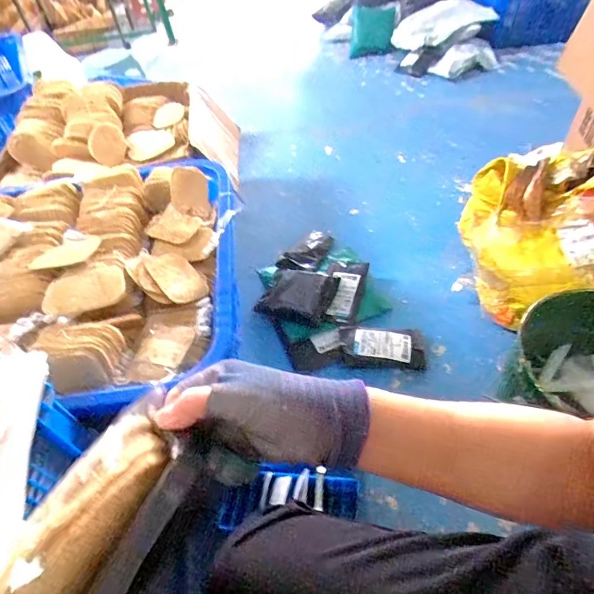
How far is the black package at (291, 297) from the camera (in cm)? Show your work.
Opposite edges: (254, 309), (339, 279)
True size ≈ 22.9 cm
Apparent size = sqrt((339 - 254)^2 + (309 - 279)^2) = 90 px
Focal length ≈ 420 px
Distance = focal length * true size / apparent size = 420 * 22.9 / 90 = 106.9 cm
